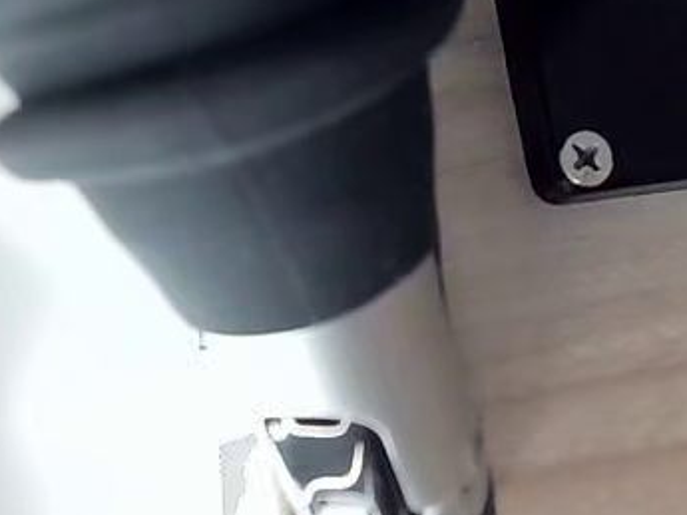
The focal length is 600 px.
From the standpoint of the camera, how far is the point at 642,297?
0.099 metres

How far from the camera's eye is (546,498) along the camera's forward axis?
0.307ft

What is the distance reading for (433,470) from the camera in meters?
0.075

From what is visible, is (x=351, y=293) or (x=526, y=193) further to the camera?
(x=526, y=193)

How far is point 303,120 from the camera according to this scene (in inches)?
2.18

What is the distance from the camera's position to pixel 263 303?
0.204ft

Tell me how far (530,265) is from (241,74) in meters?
0.063

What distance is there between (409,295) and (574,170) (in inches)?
1.58

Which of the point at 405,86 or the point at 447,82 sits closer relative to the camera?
the point at 405,86

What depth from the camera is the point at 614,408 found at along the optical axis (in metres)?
0.095

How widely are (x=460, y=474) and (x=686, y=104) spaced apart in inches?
2.81

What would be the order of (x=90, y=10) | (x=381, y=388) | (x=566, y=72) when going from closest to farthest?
(x=90, y=10) → (x=381, y=388) → (x=566, y=72)

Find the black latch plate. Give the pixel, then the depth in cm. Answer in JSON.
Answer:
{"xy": [642, 54], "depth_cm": 9.5}

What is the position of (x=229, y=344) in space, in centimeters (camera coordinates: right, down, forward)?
(-1.2, 0.9, 6.6)

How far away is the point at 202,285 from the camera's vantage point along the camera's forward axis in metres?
0.061

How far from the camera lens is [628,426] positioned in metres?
0.095

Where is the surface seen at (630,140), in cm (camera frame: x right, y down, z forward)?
(4.7, -1.9, 9.2)
